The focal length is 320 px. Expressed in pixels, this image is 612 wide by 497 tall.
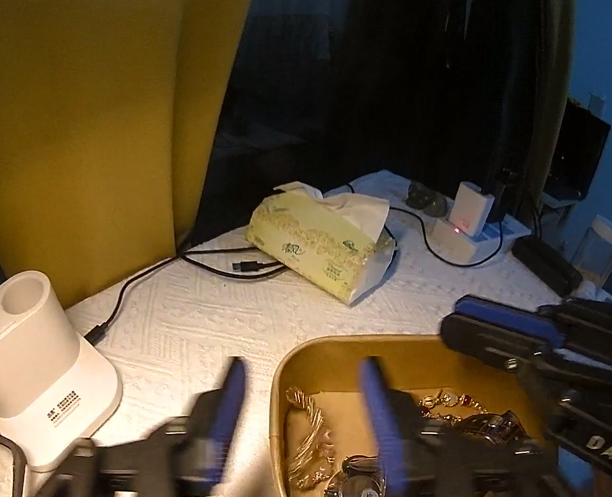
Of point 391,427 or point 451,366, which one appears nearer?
point 391,427

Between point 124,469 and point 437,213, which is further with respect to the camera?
point 437,213

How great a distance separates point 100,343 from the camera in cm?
20.7

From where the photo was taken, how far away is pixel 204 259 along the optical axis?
31.3cm

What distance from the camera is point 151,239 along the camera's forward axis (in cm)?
27.3

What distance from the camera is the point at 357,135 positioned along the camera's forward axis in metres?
0.642

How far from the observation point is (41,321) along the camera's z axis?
0.144m

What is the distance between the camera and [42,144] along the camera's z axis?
0.152 meters

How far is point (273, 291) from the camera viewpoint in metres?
0.289

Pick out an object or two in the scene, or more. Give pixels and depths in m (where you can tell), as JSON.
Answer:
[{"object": "watch", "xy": [361, 493], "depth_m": 0.135}, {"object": "charger block", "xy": [467, 220], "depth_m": 0.375}, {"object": "gold tray", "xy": [335, 351], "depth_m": 0.180}, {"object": "tissue pack", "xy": [324, 246], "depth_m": 0.267}, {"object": "gold chain", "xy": [309, 440]}]

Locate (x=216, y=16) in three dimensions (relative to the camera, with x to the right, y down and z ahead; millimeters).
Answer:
(-64, -171, 186)

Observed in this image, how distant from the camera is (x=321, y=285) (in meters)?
0.279

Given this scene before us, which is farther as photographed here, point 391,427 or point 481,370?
point 481,370

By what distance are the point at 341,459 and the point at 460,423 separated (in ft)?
0.238

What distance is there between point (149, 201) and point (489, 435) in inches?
11.25

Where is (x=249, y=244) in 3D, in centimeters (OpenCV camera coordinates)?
(-5.9, -0.4, 34.0)

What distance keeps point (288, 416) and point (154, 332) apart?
0.408 ft

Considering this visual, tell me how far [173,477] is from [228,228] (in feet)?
1.074
